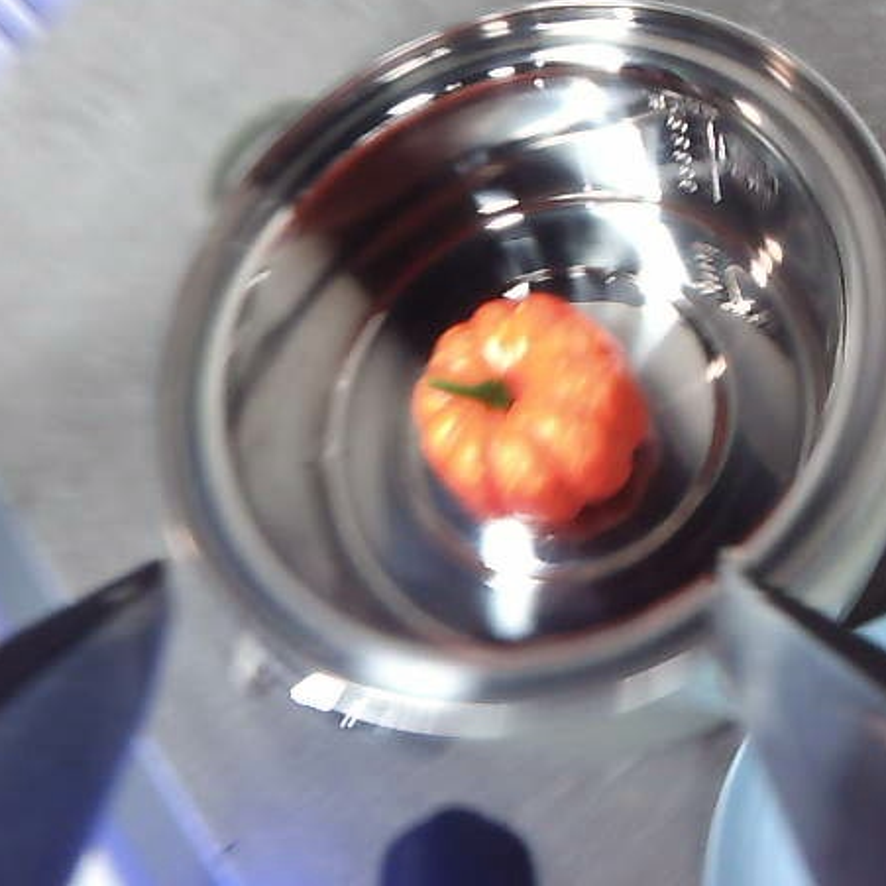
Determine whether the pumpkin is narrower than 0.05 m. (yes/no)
No
